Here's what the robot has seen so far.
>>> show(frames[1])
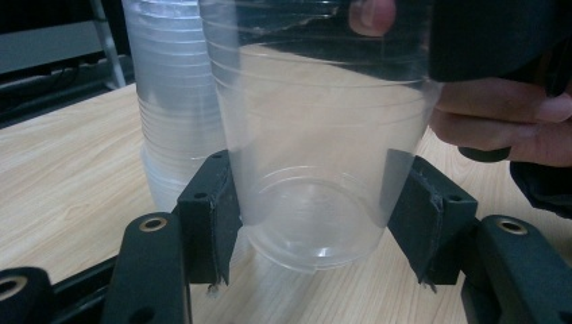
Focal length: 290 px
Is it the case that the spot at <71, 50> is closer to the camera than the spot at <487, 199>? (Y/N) N
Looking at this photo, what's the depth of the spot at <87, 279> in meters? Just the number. 0.061
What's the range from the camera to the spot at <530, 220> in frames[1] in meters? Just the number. 0.282
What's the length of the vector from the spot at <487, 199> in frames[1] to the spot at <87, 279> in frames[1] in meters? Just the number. 0.349
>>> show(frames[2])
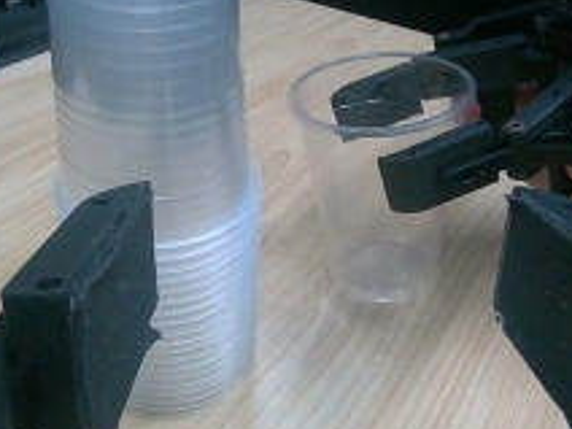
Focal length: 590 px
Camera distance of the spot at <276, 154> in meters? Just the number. 0.391
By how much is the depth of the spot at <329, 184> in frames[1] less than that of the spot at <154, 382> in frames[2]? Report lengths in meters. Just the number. 0.145
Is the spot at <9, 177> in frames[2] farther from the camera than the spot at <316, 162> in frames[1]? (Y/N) Y
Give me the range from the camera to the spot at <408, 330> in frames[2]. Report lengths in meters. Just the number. 0.275
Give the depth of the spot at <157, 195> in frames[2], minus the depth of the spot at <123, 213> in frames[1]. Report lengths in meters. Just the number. -0.086
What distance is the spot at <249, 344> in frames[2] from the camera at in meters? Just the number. 0.240
